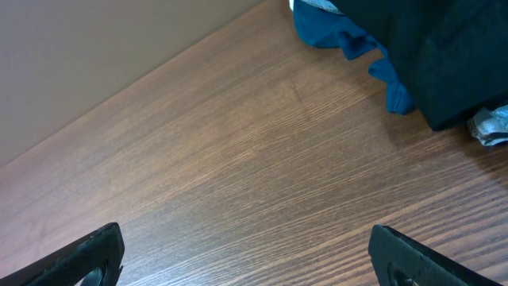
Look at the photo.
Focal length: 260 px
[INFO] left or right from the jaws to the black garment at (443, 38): right
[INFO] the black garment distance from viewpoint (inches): 7.5
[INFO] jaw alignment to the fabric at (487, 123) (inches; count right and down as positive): [6.5, -0.3]
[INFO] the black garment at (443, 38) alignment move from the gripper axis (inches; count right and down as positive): [5.6, -2.5]
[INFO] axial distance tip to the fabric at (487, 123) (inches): 3.9
